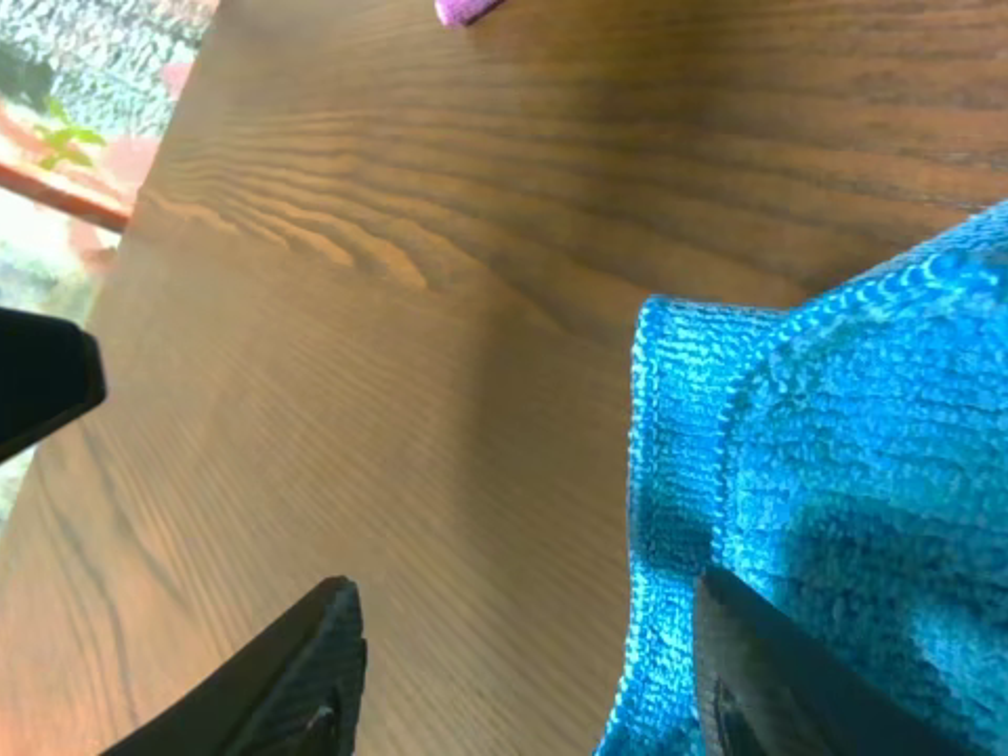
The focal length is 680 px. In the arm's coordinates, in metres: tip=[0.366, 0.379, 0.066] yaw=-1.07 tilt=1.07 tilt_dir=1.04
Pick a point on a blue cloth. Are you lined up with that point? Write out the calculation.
Blue cloth: pixel (910, 452)
Where the gripper would land if lowered vertically: (640, 636)
Offset right in the picture ~ 0.045 m
Offset up in the picture ~ 0.024 m
Picture right, in the arm's axes = (cos(yaw), sin(yaw)) = (cos(-1.07), sin(-1.07)) = (0.480, -0.877)
Picture up, in the arm's axes = (-sin(yaw), cos(yaw)) = (0.877, 0.480)
Move = offset right * picture right + offset up * picture up = 0.045 * (0.480, -0.877) + 0.024 * (0.877, 0.480) = (0.043, -0.028) m
Target = tip + move = (0.366, 0.379) + (0.043, -0.028) = (0.409, 0.351) m
Distance to move = sqrt(0.043**2 + (-0.028)**2) = 0.051 m
Lined up (within 0.02 m)? 0.051 >= 0.02, so no
